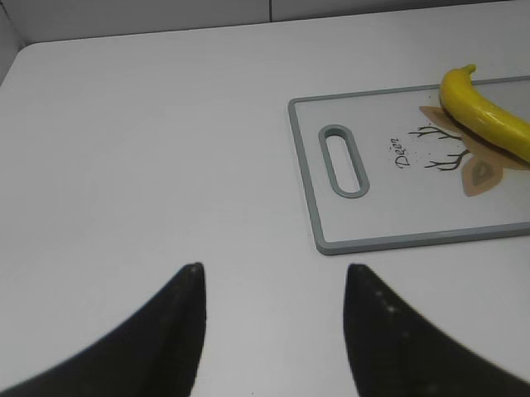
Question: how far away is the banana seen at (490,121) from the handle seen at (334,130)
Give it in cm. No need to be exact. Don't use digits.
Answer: Sixteen centimetres

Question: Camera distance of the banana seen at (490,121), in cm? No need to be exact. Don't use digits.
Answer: Forty-four centimetres

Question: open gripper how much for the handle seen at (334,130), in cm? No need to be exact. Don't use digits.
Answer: Four centimetres

